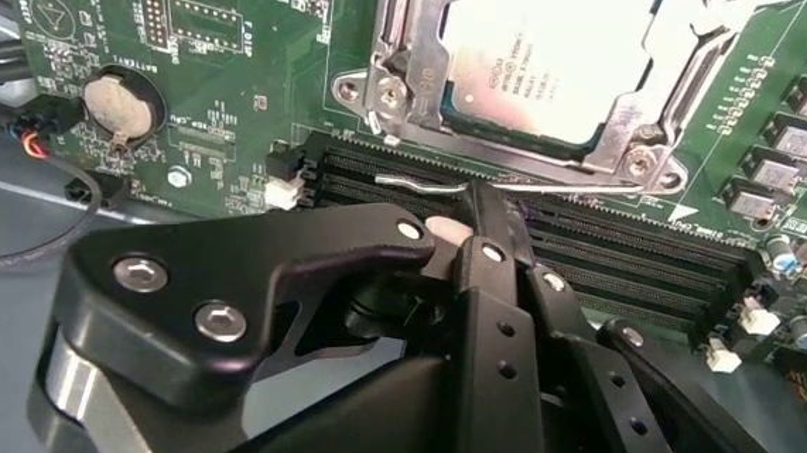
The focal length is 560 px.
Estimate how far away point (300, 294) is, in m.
0.091
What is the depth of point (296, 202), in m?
0.167
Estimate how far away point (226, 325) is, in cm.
7.0
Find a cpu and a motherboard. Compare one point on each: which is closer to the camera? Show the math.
Cpu: at (550, 43), depth: about 13.3 cm
Motherboard: at (184, 50), depth: about 15.6 cm
Comparison: 13.3 < 15.6
Closer to the camera: cpu
